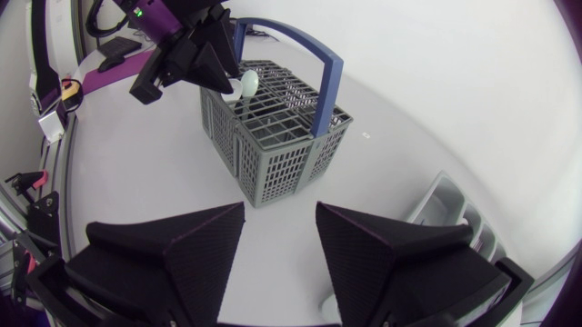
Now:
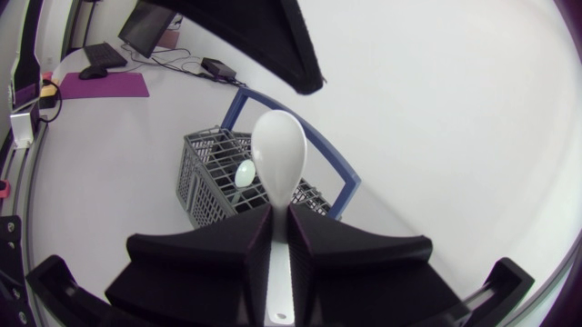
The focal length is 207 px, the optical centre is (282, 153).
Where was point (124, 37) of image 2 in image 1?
[133, 26]
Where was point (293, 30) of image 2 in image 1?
moved
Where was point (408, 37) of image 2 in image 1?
out of view
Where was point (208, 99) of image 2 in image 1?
hidden
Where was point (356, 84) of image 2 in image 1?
[369, 5]
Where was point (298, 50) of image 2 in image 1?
moved
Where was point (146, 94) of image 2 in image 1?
hidden
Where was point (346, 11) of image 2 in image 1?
out of view
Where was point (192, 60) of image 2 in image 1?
hidden
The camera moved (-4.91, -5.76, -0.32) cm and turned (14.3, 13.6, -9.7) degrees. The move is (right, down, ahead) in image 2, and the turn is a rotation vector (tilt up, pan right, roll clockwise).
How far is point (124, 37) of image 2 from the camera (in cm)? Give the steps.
In image 1: (133, 26)
Lens distortion: too large to triangulate
Depth ≈ 79.8 cm
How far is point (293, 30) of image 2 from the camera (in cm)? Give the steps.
In image 1: it moved, so can't triangulate
Depth ≈ 7.7 cm
